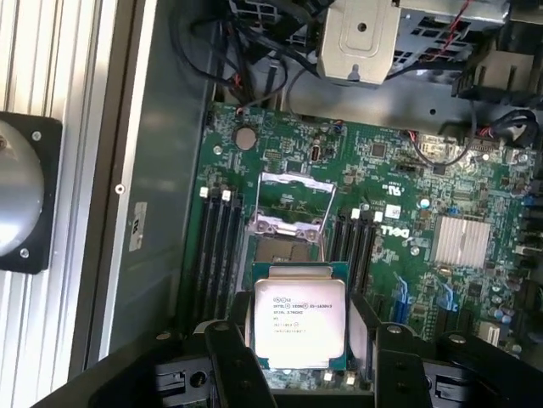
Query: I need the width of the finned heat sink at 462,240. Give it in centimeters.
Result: 4.7 cm
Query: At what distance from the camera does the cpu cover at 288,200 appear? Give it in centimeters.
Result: 31.0 cm
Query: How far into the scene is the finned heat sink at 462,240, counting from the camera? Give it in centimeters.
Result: 29.5 cm
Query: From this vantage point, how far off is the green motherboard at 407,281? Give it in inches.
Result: 12.1 in
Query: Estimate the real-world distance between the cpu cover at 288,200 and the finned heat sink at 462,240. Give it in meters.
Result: 0.159 m
